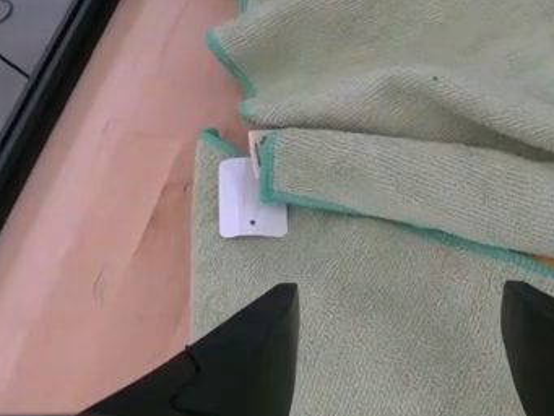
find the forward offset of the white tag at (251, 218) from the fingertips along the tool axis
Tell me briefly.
Approximately 151 mm.
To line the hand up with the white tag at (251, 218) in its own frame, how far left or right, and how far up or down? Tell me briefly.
Move the gripper 63 mm left and 35 mm down.
